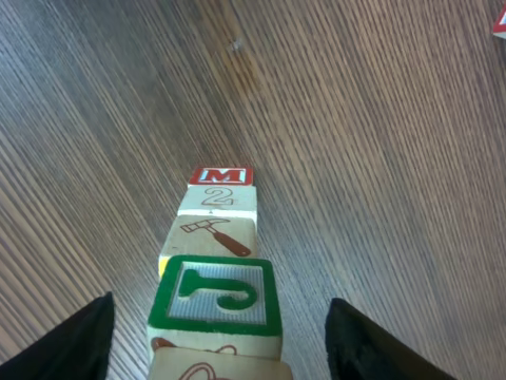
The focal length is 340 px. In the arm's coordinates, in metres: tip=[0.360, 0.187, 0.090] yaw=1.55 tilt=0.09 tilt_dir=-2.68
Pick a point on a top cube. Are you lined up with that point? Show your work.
Top cube: at (208, 175)
Spot straight below the gripper: (228, 189)
Error right in the image ≈ -0.010 m
Error up in the image ≈ 0.013 m
Image right, in the arm's axes = (cos(yaw), sin(yaw)) = (cos(1.55), sin(1.55)) = (0.021, 1.000)
Image up, in the arm's axes = (-sin(yaw), cos(yaw)) = (-1.000, 0.021)
Move = error right · image right + error up · image up = -0.010 · (0.021, 1.000) + 0.013 · (-1.000, 0.021) = (-0.013, -0.010) m
New position = tip + move = (0.360, 0.187) + (-0.013, -0.010) = (0.347, 0.177) m
Distance to move = √((-0.013)² + (-0.010)²) = 0.016 m
Lined up (within 0.02 m)? 0.016 < 0.02, so yes
